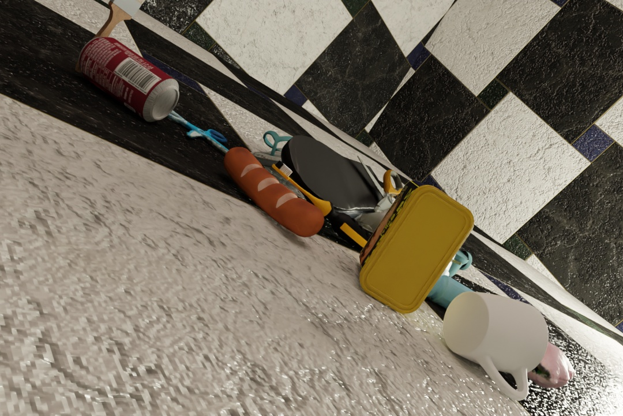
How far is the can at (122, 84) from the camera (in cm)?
66.9
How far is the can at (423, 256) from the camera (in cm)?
61.5
